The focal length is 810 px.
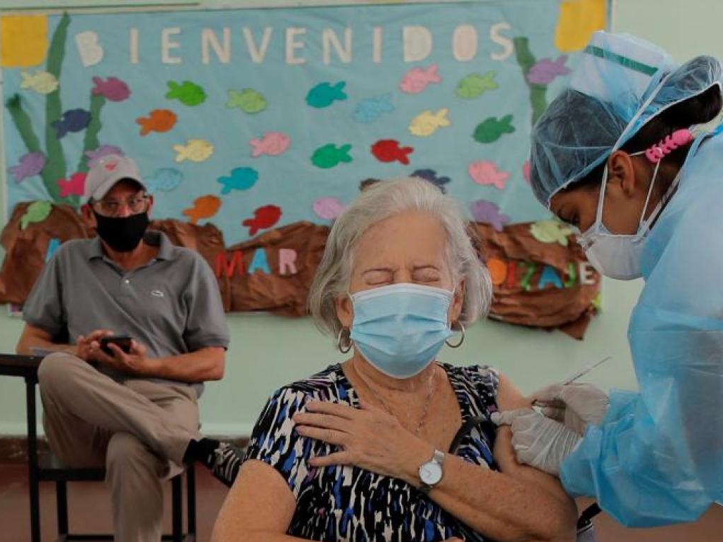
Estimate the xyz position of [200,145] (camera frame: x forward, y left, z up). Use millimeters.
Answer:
(3936, 774, 607)

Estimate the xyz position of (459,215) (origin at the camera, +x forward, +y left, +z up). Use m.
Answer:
(1.51, -0.18, 0.10)

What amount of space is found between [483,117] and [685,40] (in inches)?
39.6

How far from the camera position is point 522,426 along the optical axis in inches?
56.2

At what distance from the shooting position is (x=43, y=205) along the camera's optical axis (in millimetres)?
4007

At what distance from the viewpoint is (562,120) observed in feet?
4.87

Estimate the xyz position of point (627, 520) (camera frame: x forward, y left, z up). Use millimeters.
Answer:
(1337, -444, -417)

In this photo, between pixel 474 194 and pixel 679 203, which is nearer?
pixel 679 203

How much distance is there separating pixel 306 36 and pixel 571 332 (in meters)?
1.89

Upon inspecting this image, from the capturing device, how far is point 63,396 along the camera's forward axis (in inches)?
102

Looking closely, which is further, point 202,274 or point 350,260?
point 202,274

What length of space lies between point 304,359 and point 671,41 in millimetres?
2312

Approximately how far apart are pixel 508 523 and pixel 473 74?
2.79 m

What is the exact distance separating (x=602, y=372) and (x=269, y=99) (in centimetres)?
205

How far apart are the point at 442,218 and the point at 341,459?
1.54ft

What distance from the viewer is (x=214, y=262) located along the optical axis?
392 centimetres

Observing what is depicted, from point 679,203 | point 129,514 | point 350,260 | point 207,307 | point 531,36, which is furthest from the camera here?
point 531,36

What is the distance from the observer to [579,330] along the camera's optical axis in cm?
378

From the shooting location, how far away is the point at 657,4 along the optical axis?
12.2ft

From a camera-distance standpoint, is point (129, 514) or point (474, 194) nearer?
point (129, 514)

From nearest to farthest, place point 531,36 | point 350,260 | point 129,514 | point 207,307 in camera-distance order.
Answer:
point 350,260
point 129,514
point 207,307
point 531,36

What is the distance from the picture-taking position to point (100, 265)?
2987 mm

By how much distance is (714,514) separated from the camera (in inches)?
132
